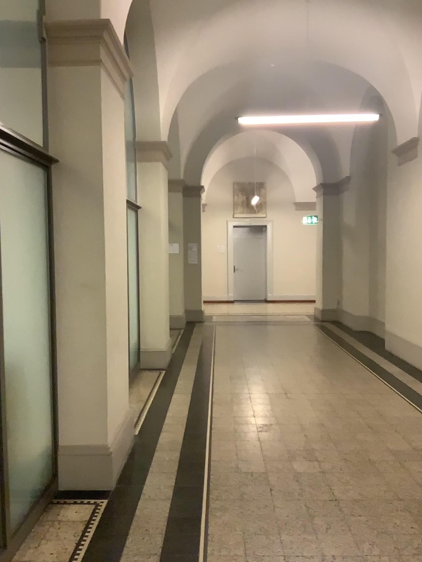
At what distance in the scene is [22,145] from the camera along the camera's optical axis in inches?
108

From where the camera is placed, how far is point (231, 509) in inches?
123

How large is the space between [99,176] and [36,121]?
1.75ft

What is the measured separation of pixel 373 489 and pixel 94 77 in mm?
3253

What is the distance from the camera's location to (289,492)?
332 centimetres

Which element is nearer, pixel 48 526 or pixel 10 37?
pixel 48 526

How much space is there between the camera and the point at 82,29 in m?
3.26

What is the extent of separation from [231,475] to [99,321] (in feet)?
4.61

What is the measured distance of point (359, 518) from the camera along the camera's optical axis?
2.99 m

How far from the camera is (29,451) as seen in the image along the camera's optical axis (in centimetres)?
315

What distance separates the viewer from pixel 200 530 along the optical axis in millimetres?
2877

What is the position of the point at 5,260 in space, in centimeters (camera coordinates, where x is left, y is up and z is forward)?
(107, 10, 266)

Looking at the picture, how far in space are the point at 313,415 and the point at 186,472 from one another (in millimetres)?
1623

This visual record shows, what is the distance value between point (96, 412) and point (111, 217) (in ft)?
4.40

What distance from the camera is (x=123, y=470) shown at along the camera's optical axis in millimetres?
3666

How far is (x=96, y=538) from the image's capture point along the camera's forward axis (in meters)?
2.83

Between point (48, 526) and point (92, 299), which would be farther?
point (92, 299)

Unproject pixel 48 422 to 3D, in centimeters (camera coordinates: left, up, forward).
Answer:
(109, -95, 346)

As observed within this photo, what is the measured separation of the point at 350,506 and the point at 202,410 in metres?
2.08

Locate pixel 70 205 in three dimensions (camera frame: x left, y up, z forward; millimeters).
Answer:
(925, 496, 3377)
